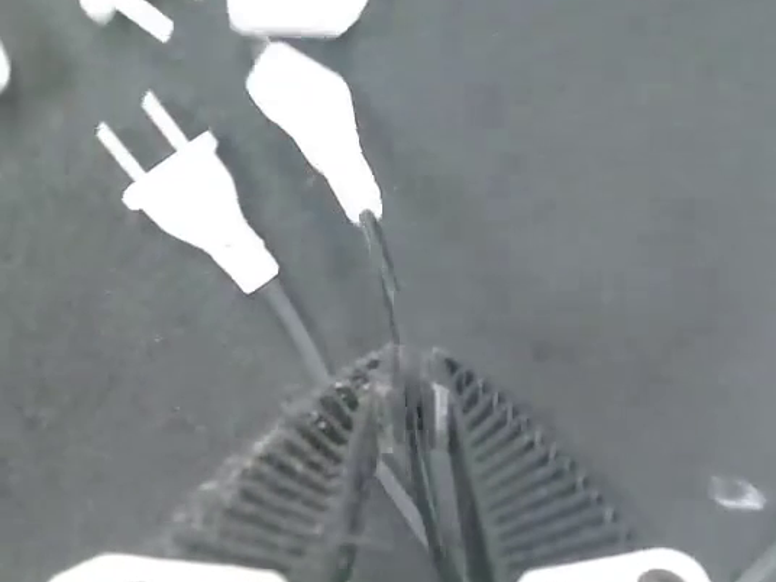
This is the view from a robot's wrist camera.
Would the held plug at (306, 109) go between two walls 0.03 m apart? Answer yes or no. yes
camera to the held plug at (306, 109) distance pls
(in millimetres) about 180 mm
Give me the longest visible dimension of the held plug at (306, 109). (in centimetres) about 4.8 cm
